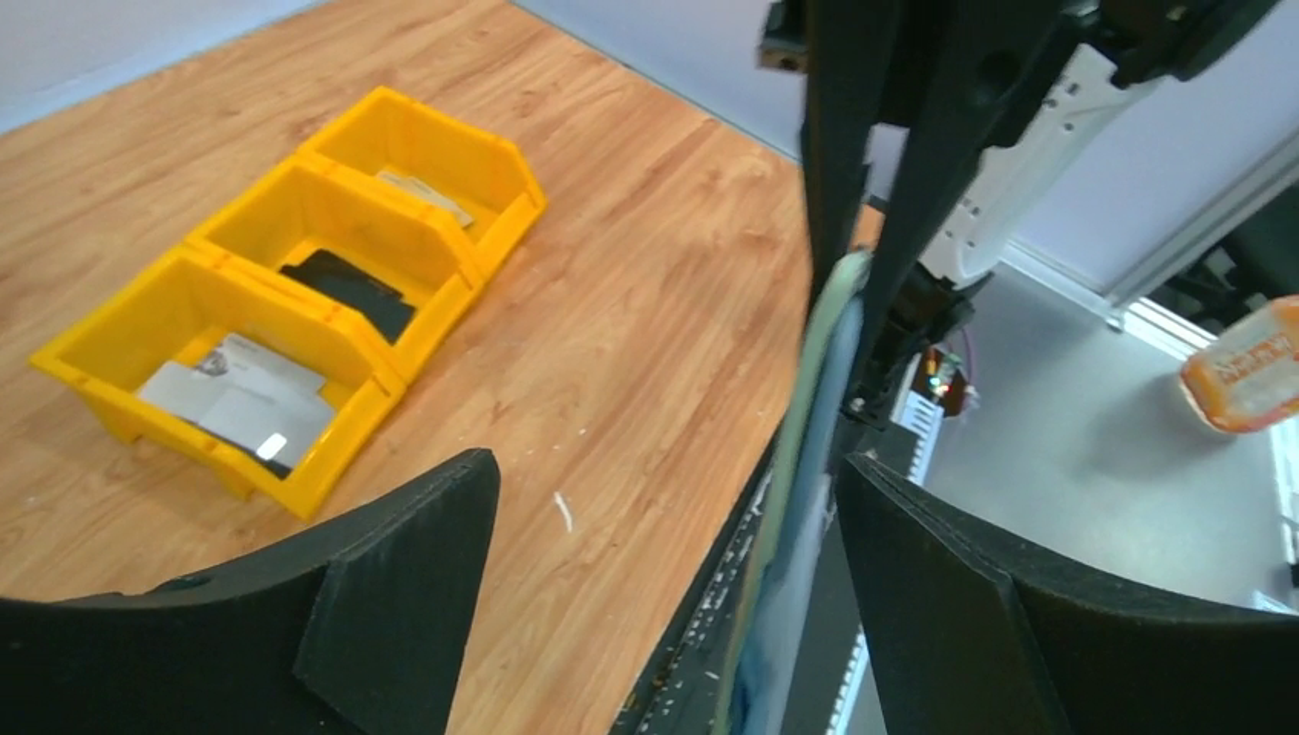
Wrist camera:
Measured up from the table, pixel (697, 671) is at 0.0 cm.
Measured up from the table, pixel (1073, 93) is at 31.3 cm.
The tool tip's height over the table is 35.1 cm.
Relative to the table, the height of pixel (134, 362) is 2.9 cm.
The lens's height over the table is 48.1 cm.
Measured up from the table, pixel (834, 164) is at 39.8 cm.
